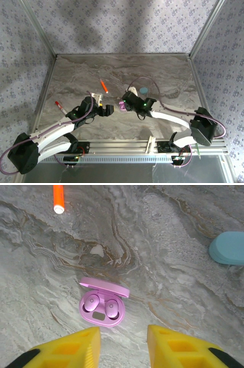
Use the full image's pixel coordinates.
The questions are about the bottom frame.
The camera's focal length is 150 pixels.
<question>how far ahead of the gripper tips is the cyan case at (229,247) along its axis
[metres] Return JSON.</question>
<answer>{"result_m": 0.116}</answer>
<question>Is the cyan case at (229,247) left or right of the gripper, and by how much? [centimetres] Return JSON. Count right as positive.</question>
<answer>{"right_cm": 13.6}</answer>
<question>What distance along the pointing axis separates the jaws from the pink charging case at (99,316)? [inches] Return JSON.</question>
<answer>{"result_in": 3.0}</answer>
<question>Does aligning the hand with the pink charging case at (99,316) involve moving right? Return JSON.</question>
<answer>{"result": false}</answer>
